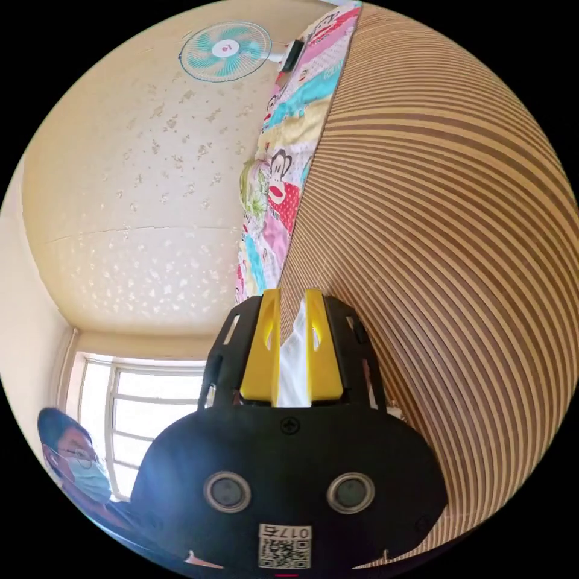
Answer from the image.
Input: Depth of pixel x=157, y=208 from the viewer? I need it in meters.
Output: 0.819 m.
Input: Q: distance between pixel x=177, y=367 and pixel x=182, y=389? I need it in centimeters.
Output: 28.6 cm.
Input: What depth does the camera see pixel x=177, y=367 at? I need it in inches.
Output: 67.9 in.
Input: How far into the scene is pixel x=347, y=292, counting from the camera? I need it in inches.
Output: 7.4 in.
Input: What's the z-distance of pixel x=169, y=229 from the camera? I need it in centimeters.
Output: 95.1 cm.
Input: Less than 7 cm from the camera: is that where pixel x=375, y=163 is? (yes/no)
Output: No.
